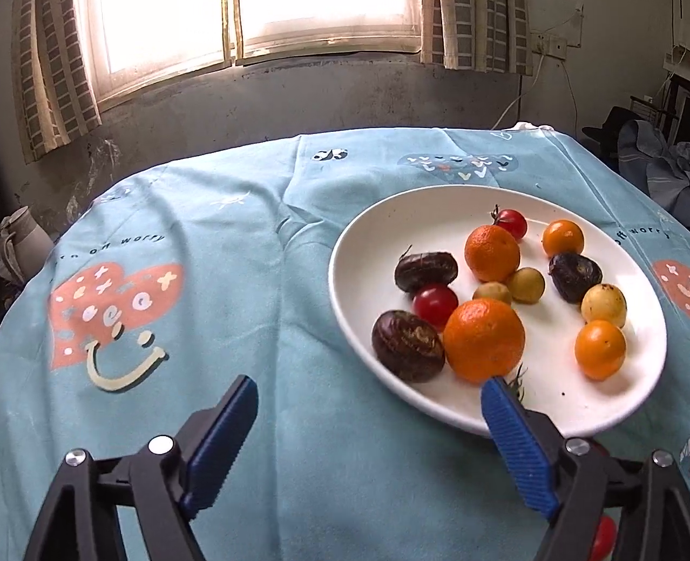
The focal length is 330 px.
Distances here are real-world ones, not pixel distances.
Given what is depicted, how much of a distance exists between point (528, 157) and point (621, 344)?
358 mm

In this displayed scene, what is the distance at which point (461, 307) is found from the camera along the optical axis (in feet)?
0.57

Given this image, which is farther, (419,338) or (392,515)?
(419,338)

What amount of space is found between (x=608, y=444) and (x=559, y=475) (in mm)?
135

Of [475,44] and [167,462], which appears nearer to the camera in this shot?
[167,462]

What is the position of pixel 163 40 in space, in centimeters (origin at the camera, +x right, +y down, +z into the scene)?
(-58.5, -75.0, 71.8)

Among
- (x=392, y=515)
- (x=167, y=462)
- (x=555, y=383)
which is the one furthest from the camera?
(x=555, y=383)

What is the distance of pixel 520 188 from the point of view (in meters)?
0.33

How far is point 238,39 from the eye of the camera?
0.71 meters

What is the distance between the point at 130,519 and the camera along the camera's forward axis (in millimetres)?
117

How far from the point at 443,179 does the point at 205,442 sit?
0.36 m

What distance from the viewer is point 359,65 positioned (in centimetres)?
84.2

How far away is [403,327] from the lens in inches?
6.91

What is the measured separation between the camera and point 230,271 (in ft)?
0.87

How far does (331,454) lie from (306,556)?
5.8cm

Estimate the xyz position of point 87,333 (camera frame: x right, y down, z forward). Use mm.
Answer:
(-215, 41, 212)

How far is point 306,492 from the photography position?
0.14 m

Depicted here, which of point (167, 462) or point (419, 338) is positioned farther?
point (419, 338)

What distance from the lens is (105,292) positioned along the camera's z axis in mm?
250

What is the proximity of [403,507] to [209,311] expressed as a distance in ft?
0.61

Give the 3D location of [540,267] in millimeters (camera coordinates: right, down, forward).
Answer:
(166, -12, 248)

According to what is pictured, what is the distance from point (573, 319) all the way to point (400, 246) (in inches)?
5.97

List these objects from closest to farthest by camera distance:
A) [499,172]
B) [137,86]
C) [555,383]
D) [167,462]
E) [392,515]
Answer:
[167,462], [392,515], [555,383], [499,172], [137,86]
